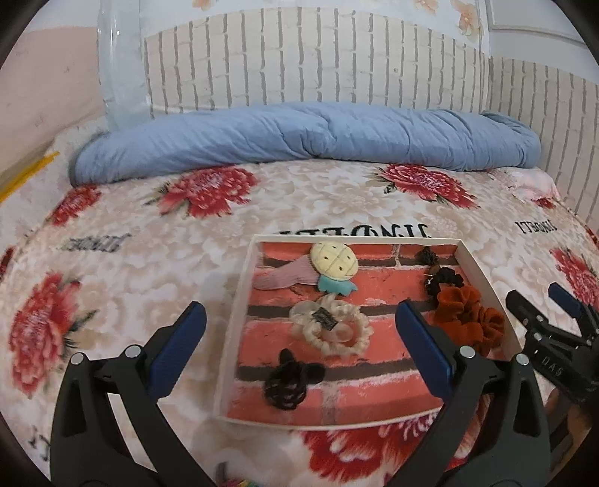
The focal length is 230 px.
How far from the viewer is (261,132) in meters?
0.597

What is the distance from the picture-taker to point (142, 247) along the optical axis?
1.135ft

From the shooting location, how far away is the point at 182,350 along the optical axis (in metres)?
0.082

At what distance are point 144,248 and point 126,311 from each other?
137mm

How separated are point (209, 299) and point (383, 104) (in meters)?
1.096

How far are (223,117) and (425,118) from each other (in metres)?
0.701

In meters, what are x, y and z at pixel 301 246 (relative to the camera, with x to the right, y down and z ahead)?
(0.003, 0.010, 0.320)

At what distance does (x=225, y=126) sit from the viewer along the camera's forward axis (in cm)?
60.4

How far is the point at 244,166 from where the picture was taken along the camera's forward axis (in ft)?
2.045

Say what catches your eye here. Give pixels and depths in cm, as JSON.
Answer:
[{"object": "cream braided scrunchie", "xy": [333, 328], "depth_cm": 22.1}, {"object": "tray", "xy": [240, 300], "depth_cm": 23.5}, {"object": "cream pineapple-shaped clip", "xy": [335, 262], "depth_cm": 27.0}, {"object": "small black scrunchie", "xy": [446, 279], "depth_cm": 26.5}, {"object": "rust scrunchie", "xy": [468, 318], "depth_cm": 20.5}]

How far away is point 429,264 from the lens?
0.310 metres

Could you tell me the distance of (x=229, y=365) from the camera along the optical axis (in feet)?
0.595

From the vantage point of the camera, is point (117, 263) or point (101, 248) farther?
point (101, 248)

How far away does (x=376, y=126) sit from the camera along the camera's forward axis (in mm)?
628

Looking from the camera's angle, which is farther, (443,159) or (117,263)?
(443,159)

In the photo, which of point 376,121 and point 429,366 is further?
point 376,121

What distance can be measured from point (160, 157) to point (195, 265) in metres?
0.471

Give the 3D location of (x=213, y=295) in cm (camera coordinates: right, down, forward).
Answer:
(-10.8, 7.2, 27.3)
